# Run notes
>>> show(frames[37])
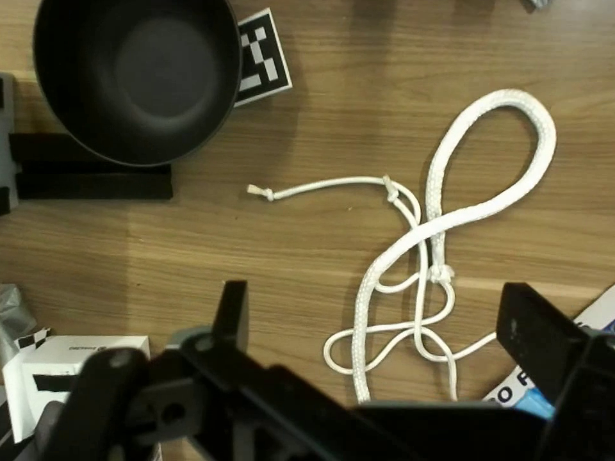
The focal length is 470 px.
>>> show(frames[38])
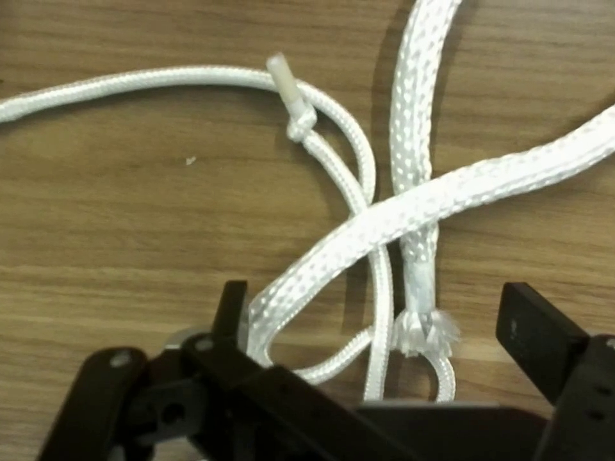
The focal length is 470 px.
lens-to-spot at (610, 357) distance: 114 mm
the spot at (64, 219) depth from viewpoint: 180 mm
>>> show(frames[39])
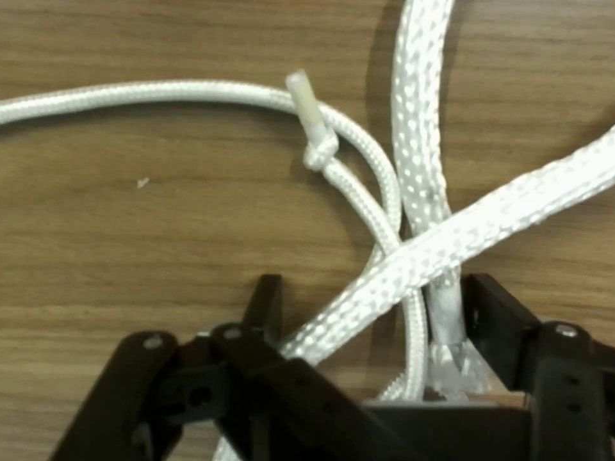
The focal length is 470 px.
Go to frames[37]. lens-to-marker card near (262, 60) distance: 414 mm
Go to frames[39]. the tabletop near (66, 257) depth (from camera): 158 mm
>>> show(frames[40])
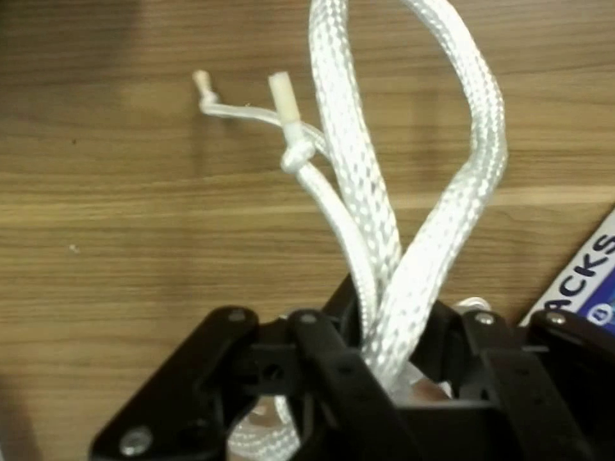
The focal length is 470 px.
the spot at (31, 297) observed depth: 327 mm
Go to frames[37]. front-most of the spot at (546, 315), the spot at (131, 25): the spot at (546, 315)
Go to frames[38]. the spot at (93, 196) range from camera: 178 mm
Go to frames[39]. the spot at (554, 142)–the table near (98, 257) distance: 159 mm
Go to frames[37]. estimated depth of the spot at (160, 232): 487 mm
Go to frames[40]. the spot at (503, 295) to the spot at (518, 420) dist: 294 mm
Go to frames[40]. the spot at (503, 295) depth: 356 mm
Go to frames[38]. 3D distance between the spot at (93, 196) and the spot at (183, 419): 102 mm
